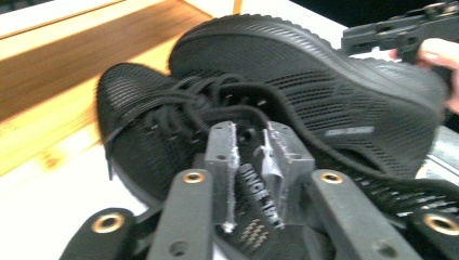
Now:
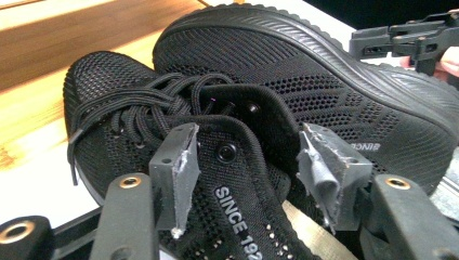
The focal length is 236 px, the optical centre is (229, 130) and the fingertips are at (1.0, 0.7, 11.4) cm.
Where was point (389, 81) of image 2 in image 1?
[377, 71]
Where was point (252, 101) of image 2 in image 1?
[262, 95]
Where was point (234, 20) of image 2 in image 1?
[239, 28]
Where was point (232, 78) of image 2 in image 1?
[244, 77]
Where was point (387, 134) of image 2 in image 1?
[378, 118]
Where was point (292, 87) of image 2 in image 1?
[294, 81]
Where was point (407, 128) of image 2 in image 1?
[396, 110]
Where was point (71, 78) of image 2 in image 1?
[103, 87]
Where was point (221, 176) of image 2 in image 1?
[243, 154]
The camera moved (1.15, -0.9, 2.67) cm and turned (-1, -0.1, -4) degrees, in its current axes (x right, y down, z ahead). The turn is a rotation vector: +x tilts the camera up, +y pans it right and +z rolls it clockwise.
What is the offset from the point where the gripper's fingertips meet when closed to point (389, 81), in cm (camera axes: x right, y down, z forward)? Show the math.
In image 1: (377, 71)
Lens distortion: small
With the camera's turn undone = (377, 71) rotated by (1, 0.1, 4) degrees = (382, 77)
Shift in x = 382 - 389 = -7 px, too small to triangulate
Depth ≈ 18.4 cm
Right of the camera = (x - centre x) × depth / focal length = (389 - 229) × 18.4 / 236 = 12.5 cm
Down from the camera = (y - centre y) × depth / focal length = (81 - 130) × 18.4 / 236 = -3.8 cm
From the fingertips = (right, down, depth) - fingertips = (12.5, -3.8, 18.4) - (1.0, 0.7, 11.4) = (11.5, -4.5, 7.0) cm
If I closed now, would that point be between the fingertips? no
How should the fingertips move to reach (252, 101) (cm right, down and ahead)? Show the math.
In image 1: (262, 95)
Lens distortion: small
With the camera's turn undone = (262, 95) rotated by (1, 0.1, 4) degrees = (265, 93)
Shift in x = 265 - 252 = 13 px
Pixels from centre = 265 - 229 = 36 px
Depth = (focal length × move right - pixels from centre × move ahead) / shift = (236 × 1.15 - 36 × 2.67) / 13 = (271.4 - 96.12) / 13 = 175.28 / 13 = 13.5 cm
Right of the camera = (x - centre x) × depth / focal length = (252 - 229) × 13.5 / 236 = 1.3 cm
Down from the camera = (y - centre y) × depth / focal length = (101 - 130) × 13.5 / 236 = -1.7 cm
From the fingertips = (right, down, depth) - fingertips = (1.3, -1.7, 13.5) - (1.0, 0.7, 11.4) = (0.3, -2.4, 2.1) cm
If I closed now, would that point be between the fingertips? no
